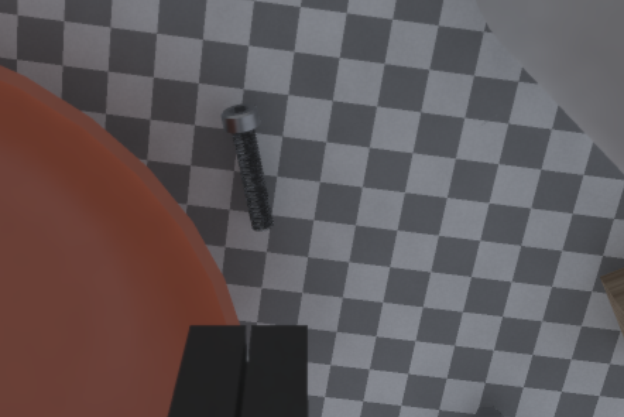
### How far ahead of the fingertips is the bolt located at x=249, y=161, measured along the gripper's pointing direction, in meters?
about 0.064m

